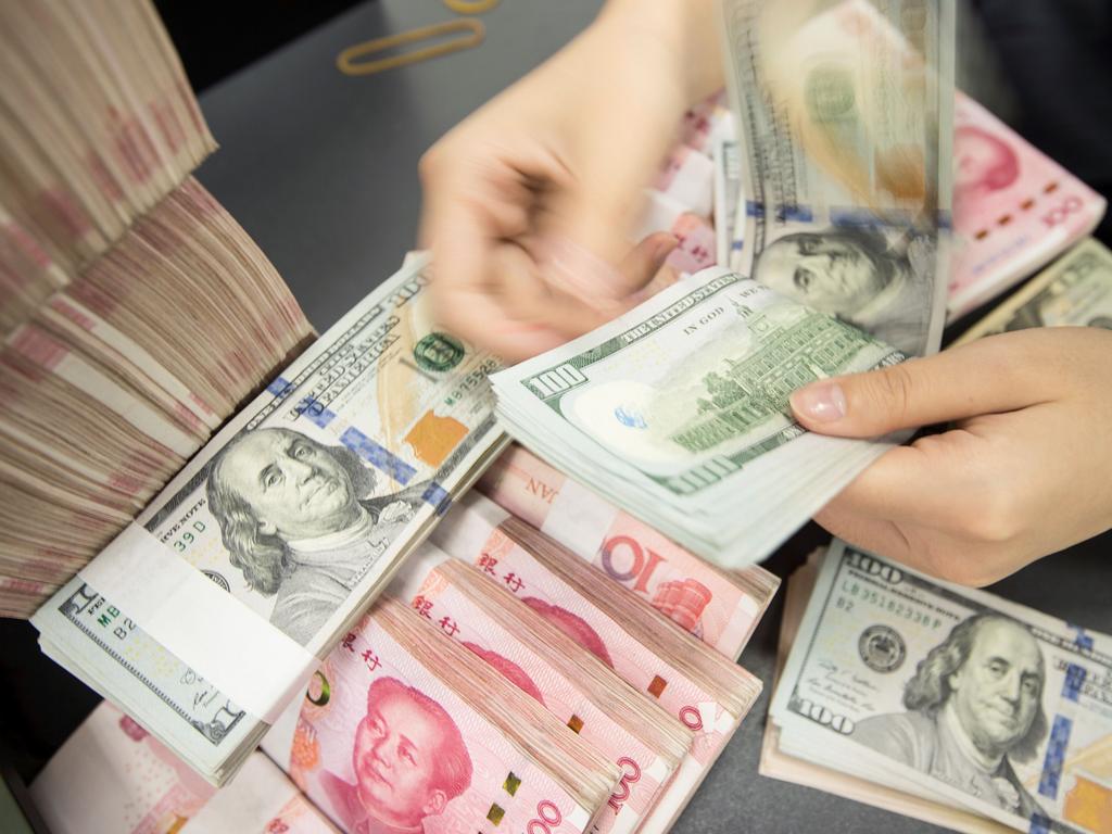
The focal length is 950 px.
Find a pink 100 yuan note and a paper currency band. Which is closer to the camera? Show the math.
Pink 100 yuan note: pixel (632, 552), depth: about 26.5 cm
Paper currency band: pixel (201, 623), depth: about 23.7 cm
Depths: 23.7 < 26.5
Closer: paper currency band
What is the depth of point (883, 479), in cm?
21.8
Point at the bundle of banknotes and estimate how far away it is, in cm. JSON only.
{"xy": [281, 531], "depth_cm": 24.7}
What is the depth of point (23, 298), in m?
0.17
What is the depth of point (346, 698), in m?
0.26
